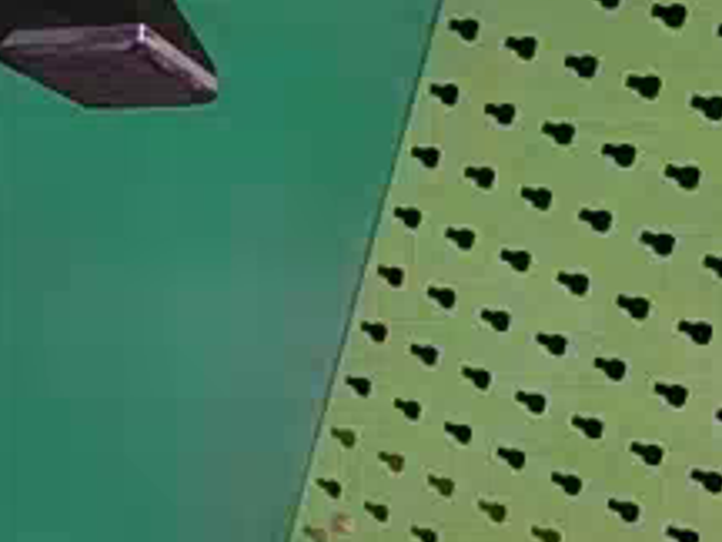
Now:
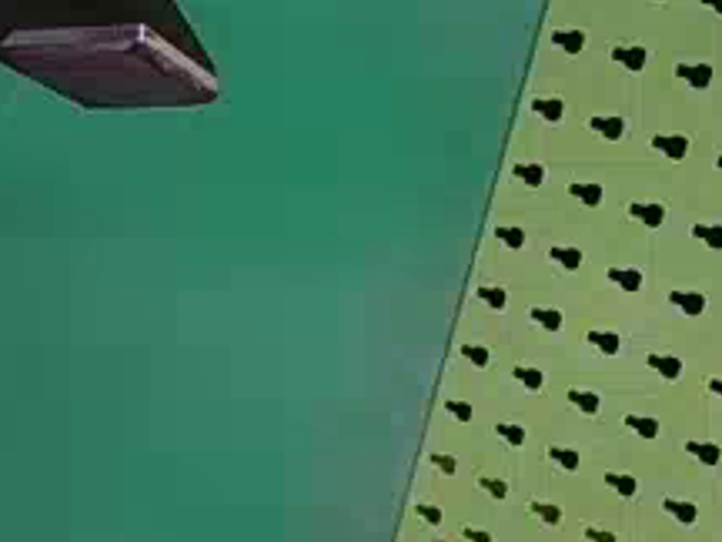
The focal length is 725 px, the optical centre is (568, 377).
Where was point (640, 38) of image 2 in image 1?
[531, 28]
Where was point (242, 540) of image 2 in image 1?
[125, 503]
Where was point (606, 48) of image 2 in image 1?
[500, 37]
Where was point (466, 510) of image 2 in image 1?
[365, 483]
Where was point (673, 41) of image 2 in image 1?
[562, 33]
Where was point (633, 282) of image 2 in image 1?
[523, 263]
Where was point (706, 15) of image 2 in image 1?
[593, 8]
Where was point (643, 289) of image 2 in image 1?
[532, 269]
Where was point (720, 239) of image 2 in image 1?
[604, 223]
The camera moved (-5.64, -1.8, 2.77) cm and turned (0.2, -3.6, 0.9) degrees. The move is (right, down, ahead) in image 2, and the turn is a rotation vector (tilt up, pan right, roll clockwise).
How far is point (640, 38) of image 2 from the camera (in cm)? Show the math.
Match in image 1: (531, 28)
Lens distortion: small
Corrected for the turn = (531, 28) rotated by (-0.2, 3.6, -0.9) degrees = (571, 32)
Shift in x = 571 - 640 = -69 px
Pixels from centre = 571 - 568 = 3 px
Depth = (focal length * move right - pixels from centre * move ahead) / shift = (725 * (-5.64) - 3 * 2.77) / (-69) = (-4089 - 8.31) / (-69) = -4097.31 / (-69) = 59.4 cm
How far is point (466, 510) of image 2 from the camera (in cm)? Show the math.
Match in image 1: (365, 483)
Lens distortion: small
Corrected for the turn = (365, 483) rotated by (-0.2, 3.6, -0.9) degrees = (415, 487)
Shift in x = 415 - 466 = -51 px
Pixels from centre = 415 - 568 = -153 px
Depth = (focal length * move right - pixels from centre * move ahead) / shift = (725 * (-5.64) - (-153) * 2.77) / (-51) = (-4089 - (-423.81)) / (-51) = -3665.19 / (-51) = 71.9 cm
